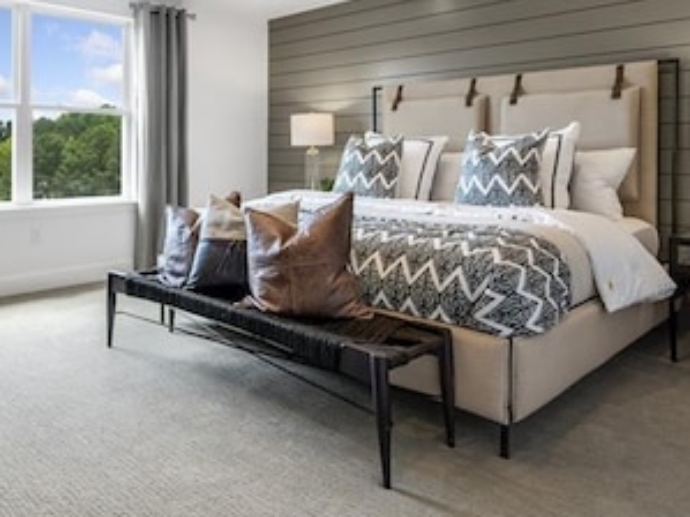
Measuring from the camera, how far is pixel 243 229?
9.47 feet

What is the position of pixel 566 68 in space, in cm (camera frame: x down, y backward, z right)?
(-128, -445, 141)

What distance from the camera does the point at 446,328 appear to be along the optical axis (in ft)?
8.03

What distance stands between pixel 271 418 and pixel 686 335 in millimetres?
2705

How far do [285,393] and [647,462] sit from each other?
131 cm

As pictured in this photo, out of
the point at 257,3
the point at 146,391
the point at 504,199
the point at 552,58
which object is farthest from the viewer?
the point at 257,3

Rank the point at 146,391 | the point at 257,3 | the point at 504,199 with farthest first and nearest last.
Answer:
the point at 257,3
the point at 504,199
the point at 146,391

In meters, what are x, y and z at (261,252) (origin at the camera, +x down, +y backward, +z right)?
(-0.03, -2.52, -0.34)

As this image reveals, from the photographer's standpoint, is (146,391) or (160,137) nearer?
(146,391)

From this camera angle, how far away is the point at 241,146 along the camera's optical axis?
6.00 meters

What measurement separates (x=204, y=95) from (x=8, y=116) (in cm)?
183

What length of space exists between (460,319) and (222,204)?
3.82 feet

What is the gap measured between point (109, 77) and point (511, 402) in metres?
4.01

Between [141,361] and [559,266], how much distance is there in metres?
1.93

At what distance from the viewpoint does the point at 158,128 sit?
502 cm

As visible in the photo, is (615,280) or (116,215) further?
(116,215)

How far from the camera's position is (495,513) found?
2.08 m

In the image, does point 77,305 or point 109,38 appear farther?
point 109,38

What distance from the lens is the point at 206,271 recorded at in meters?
2.83

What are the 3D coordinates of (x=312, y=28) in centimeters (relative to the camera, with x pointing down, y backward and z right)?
(-214, -573, -31)

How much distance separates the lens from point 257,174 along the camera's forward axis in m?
6.24

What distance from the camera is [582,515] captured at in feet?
6.97

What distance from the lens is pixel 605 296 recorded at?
3.01 m
